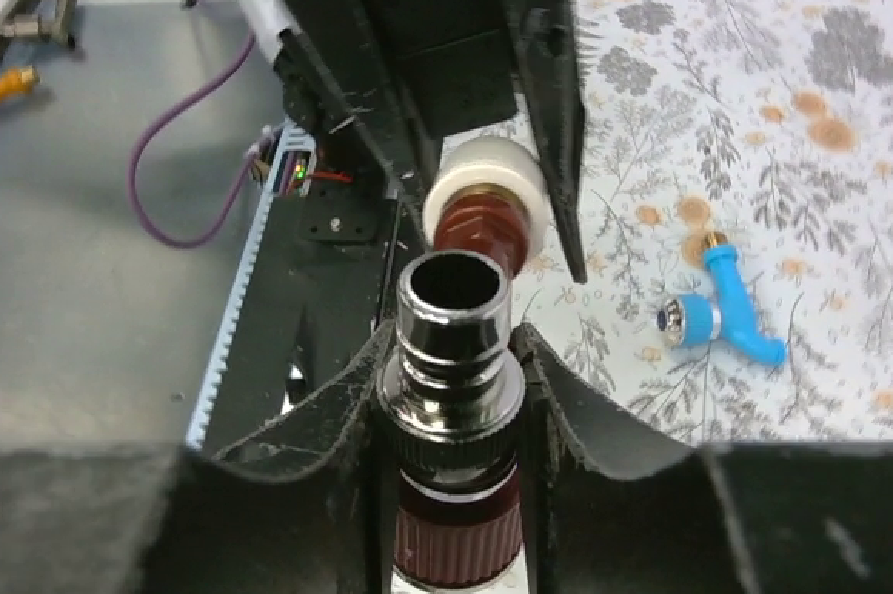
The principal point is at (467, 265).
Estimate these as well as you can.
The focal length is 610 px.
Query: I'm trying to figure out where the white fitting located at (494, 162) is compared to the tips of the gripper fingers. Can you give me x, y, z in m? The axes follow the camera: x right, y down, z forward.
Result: (0.010, -0.048, 0.028)
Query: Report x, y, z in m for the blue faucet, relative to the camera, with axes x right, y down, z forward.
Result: (0.157, 0.039, 0.422)
